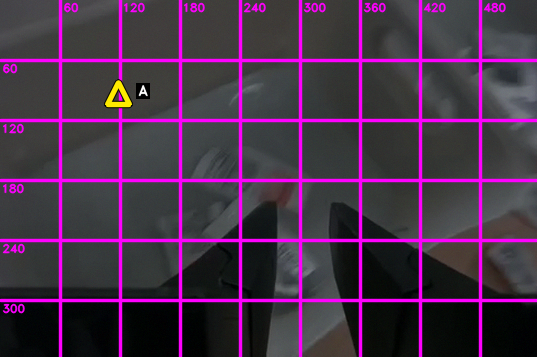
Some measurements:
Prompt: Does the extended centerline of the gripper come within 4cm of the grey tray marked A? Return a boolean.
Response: False

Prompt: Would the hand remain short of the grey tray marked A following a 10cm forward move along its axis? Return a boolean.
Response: False

